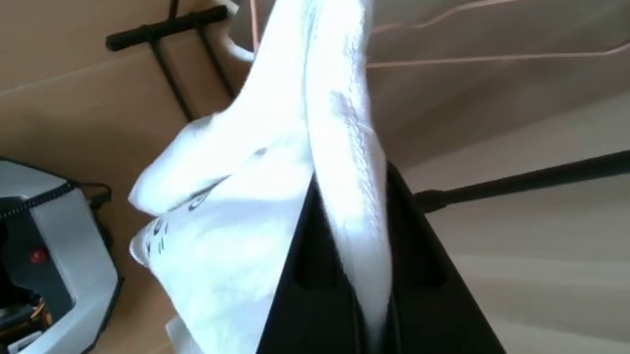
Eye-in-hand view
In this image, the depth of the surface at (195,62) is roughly 1229 millimetres.
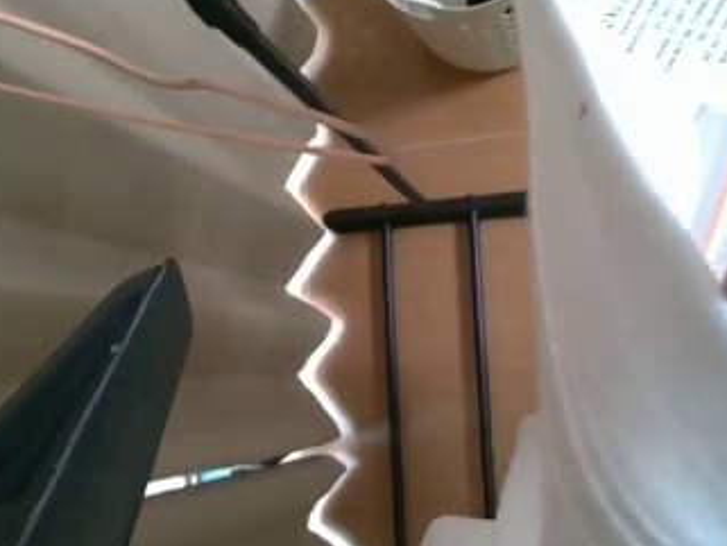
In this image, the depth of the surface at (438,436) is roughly 1282 millimetres.
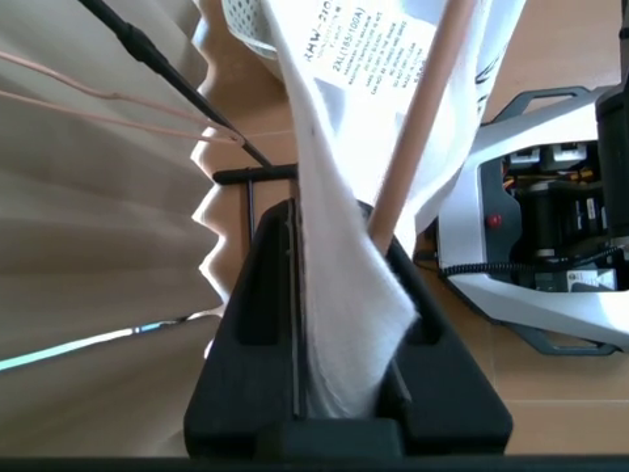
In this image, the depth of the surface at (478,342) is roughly 1253 millimetres.
